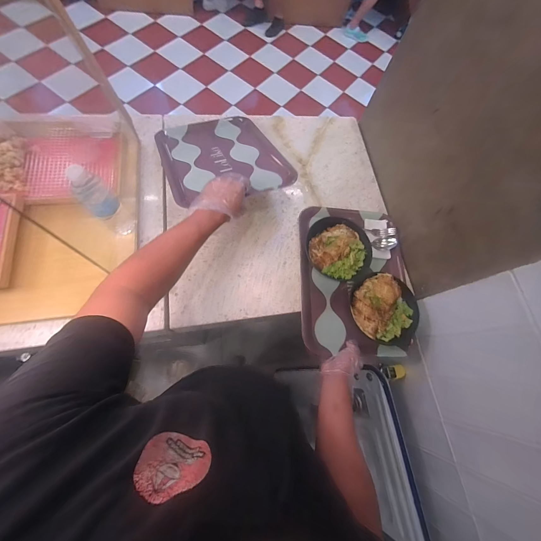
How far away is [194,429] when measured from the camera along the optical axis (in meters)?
0.257

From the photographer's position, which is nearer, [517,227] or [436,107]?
[517,227]

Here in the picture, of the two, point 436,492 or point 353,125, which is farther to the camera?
point 353,125

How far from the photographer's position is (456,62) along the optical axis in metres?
0.553

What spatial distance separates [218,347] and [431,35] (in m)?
1.539

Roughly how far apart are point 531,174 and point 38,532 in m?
0.738

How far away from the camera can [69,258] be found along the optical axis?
2.054ft

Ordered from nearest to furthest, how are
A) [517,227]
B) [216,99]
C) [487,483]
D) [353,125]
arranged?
[517,227], [487,483], [353,125], [216,99]

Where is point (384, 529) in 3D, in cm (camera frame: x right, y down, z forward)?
(32.4, 73.7, 71.8)

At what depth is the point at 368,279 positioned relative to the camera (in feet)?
2.204

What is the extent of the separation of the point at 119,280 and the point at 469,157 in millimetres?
729

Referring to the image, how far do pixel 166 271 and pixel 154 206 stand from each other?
369 mm

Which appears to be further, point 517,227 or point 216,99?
point 216,99

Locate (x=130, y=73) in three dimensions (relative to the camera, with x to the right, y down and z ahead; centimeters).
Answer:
(-120.0, -169.2, 216.4)

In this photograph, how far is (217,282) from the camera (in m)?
0.676

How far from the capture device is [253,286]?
0.686 meters

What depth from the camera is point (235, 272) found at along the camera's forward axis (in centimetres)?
69.2

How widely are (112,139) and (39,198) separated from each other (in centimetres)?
24.5

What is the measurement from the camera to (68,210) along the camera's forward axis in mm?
640

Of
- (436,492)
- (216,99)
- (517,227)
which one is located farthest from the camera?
(216,99)

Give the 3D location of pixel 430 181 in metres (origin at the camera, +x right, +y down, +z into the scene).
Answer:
(0.417, -0.232, 0.660)

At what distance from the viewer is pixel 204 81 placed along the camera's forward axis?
229.2 cm

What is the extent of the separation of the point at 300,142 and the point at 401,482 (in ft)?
3.440
